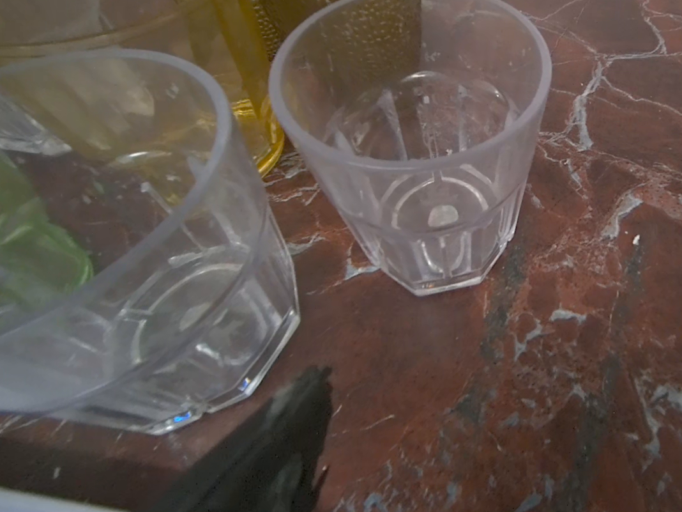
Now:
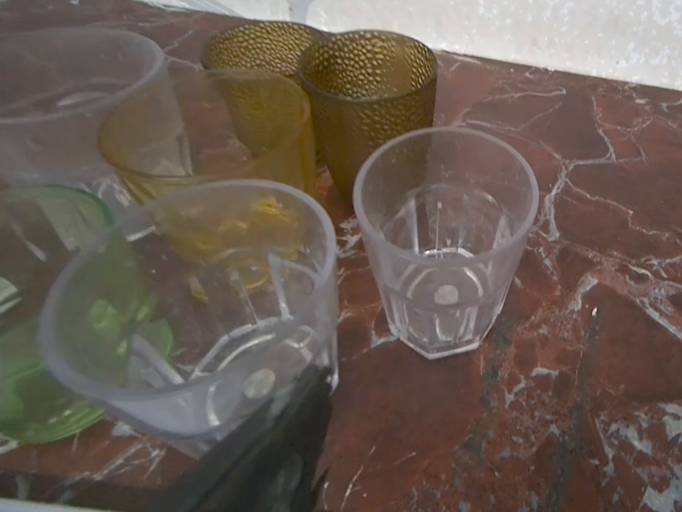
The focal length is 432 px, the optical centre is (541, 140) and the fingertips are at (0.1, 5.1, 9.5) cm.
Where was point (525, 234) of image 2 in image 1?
[537, 134]
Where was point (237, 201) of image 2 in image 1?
[124, 83]
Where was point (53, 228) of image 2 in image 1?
out of view
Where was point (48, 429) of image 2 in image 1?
out of view
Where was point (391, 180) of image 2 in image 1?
[347, 60]
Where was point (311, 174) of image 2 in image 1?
[254, 56]
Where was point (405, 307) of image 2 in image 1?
[371, 231]
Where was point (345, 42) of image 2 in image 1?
out of view
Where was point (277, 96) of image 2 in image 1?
out of view
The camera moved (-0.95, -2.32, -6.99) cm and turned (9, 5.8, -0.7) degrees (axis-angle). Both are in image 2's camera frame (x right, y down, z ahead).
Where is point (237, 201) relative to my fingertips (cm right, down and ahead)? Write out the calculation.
In image 1: (124, 83)
Lens distortion: small
Corrected for the turn = (124, 83) rotated by (-9, -5.8, 0.7) degrees = (36, 143)
Shift in x = 36 − 237 = -201 px
Pixels from centre = 36 − 541 = -505 px
Depth = (focal length × move right − pixels from centre × move ahead) / shift = (432 × (-0.95) − (-505) × (-6.99)) / (-201) = (-410.4 − 3529.95) / (-201) = -3940.35 / (-201) = 19.6 cm
Right of the camera ≈ -13.8 cm
Down from the camera ≈ 2.6 cm
From the fingertips = (right, down, depth) − fingertips = (-13.8, 2.6, 19.6) − (0.1, 5.1, 9.5) = (-13.9, -2.5, 10.1) cm
Would closing now pinch that exact spot? no
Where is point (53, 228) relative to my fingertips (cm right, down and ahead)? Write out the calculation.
In image 1: out of view, so can't triangulate
Depth by eye ≈ 19.0 cm
Right of the camera ≈ -21.5 cm
Down from the camera ≈ 3.6 cm
From the fingertips = (right, down, depth) − fingertips = (-21.5, 3.6, 19.0) − (0.1, 5.1, 9.5) = (-21.6, -1.5, 9.5) cm
Would closing now pinch that exact spot? no
